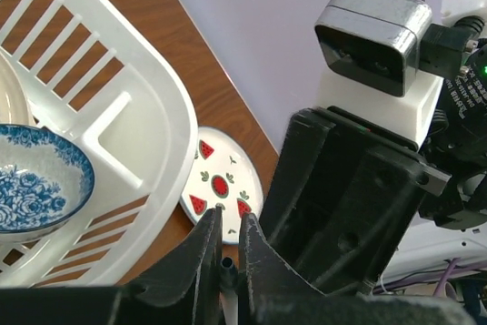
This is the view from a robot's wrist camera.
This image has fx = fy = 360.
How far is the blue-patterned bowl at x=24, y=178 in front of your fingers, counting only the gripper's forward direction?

12.6 centimetres.

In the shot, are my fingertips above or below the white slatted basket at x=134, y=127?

Below.

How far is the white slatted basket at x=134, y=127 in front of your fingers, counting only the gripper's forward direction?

21.6 centimetres.

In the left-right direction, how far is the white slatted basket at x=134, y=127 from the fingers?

Left 12.3 centimetres.

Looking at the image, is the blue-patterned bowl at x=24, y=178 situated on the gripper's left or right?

Left.

